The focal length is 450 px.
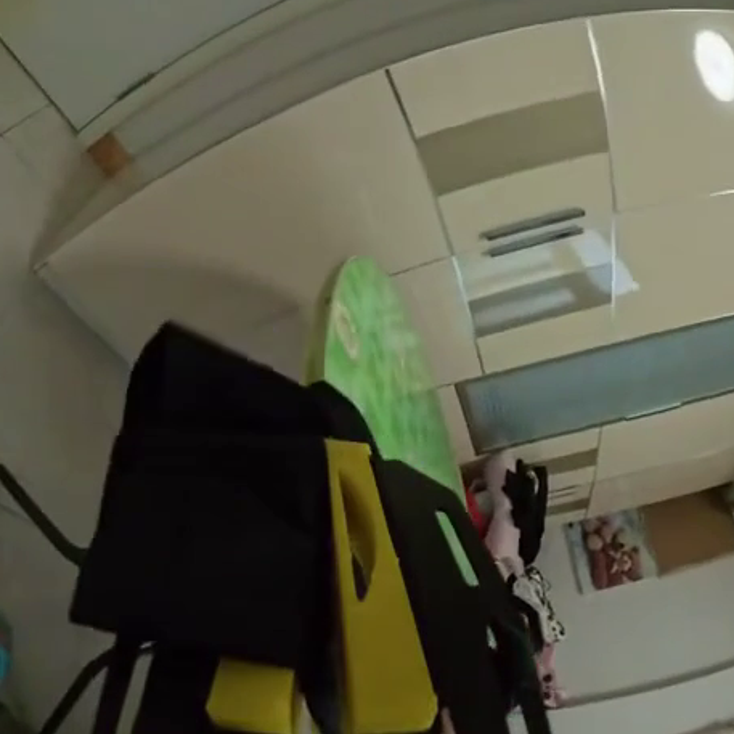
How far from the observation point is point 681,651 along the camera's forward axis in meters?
2.289

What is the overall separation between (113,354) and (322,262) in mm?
859

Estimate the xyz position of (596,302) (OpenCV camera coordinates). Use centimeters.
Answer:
(83.7, -25.6, 156.0)

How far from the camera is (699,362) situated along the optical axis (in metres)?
1.787

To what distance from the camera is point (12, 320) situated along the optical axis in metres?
1.090

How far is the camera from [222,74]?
157.1 cm

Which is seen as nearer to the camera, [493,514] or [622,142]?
[622,142]

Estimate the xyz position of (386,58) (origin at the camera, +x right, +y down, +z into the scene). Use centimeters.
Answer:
(7.0, -78.2, 102.1)

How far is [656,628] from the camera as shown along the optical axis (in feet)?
8.123

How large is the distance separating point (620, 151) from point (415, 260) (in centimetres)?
70.7

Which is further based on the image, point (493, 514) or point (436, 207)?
point (493, 514)

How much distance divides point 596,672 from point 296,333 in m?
2.982

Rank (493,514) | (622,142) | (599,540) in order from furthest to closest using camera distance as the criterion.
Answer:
(599,540), (493,514), (622,142)

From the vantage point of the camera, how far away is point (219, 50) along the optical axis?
150.4 cm

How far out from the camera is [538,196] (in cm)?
126.0

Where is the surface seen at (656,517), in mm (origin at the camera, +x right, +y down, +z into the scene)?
(2254, 1035, 2965)

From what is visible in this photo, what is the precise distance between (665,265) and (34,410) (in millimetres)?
2112

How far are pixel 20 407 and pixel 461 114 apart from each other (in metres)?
1.436

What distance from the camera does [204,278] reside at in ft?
4.601

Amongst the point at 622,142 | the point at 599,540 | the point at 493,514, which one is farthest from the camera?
the point at 599,540

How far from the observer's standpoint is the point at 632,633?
252.3 cm

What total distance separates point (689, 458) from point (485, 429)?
150.9cm
